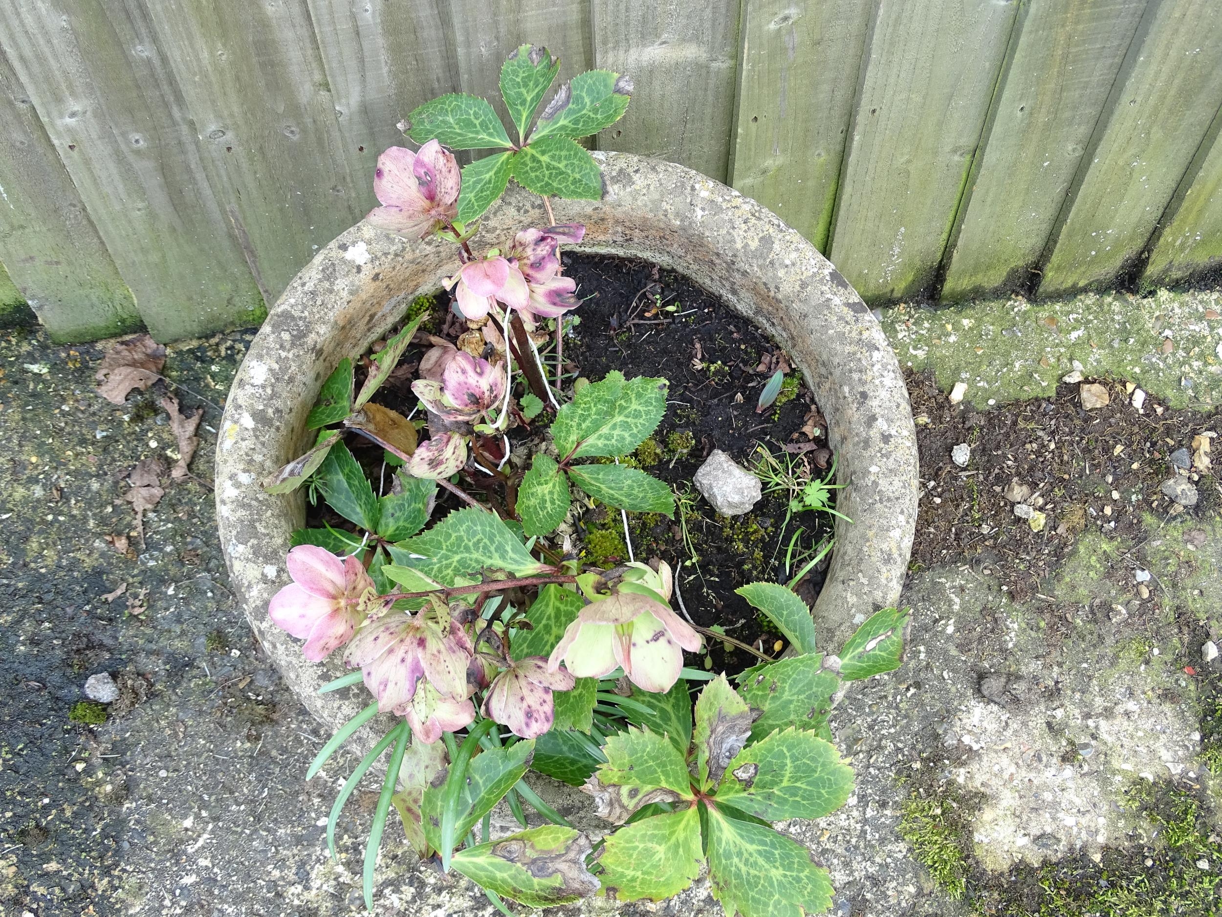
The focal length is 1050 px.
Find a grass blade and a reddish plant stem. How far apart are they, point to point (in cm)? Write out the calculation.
Grass blade: pixel (456, 790), depth ≈ 59.6 cm
Reddish plant stem: pixel (487, 586), depth ≈ 56.6 cm
Difference across the image ≈ 12.1 cm
Depth difference = 59.6 − 56.6 = 3.0 cm
Distance = √(difference across the image² + depth difference²) = √(12.1² + 3.0²) = 12.5 cm
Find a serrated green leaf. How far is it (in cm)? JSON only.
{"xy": [467, 548], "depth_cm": 56.5}
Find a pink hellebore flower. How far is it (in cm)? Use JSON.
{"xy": [627, 641], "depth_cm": 51.2}
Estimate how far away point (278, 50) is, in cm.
74.8
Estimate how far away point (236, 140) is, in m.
0.806
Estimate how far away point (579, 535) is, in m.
0.762
